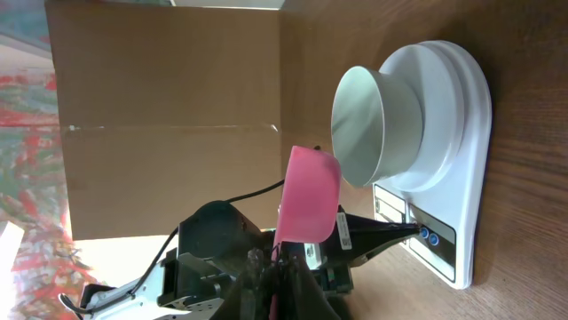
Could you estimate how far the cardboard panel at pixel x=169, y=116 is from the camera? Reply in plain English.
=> Relative to the camera, the cardboard panel at pixel x=169, y=116 sits at a depth of 101.9 centimetres.
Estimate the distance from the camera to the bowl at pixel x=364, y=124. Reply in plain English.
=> The camera depth at the bowl at pixel x=364, y=124 is 34.4 centimetres.
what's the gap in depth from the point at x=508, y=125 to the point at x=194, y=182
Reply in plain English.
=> Along the optical axis, the point at x=194, y=182 is offset behind the point at x=508, y=125 by 84.9 centimetres.
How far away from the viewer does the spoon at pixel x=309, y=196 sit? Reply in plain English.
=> Looking through the camera, the spoon at pixel x=309, y=196 is about 20.9 centimetres away.
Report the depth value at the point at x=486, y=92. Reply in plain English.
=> Looking through the camera, the point at x=486, y=92 is about 22.3 centimetres away.
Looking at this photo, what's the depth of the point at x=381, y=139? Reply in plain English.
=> By my estimate, the point at x=381, y=139 is 32.7 centimetres from the camera.
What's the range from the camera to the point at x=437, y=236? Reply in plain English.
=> The depth of the point at x=437, y=236 is 27.4 centimetres.
